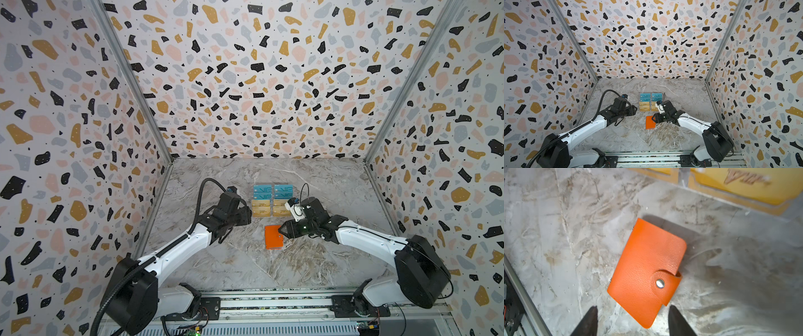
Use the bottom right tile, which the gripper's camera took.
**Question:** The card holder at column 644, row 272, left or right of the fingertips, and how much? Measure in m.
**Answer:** right 0.014m

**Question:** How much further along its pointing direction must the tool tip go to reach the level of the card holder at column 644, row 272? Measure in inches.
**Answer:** 2.8in

